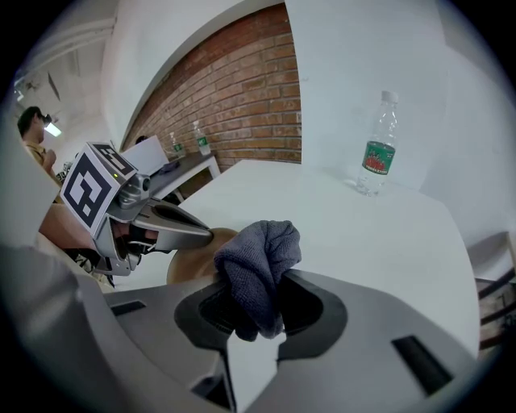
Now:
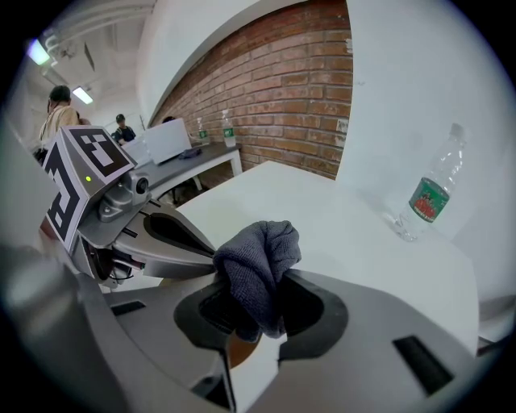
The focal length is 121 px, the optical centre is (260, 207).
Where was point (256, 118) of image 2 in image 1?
[226, 124]
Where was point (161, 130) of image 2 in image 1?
[139, 148]
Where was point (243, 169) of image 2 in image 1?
[221, 171]
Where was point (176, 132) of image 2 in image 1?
[154, 148]
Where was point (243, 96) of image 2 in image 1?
[210, 106]
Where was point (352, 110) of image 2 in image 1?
[301, 102]
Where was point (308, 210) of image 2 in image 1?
[280, 189]
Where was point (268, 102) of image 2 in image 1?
[233, 108]
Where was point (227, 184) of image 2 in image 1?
[209, 185]
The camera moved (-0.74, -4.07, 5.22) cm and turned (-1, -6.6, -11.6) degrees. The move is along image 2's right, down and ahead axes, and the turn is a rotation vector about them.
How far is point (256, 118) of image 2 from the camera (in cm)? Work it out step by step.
Same point in image 1: (226, 124)
Lens distortion: too large to triangulate
Depth ~ 55.8 cm
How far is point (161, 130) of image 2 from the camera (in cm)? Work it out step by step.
Same point in image 1: (139, 148)
Lens distortion: too large to triangulate
Depth ~ 58.7 cm
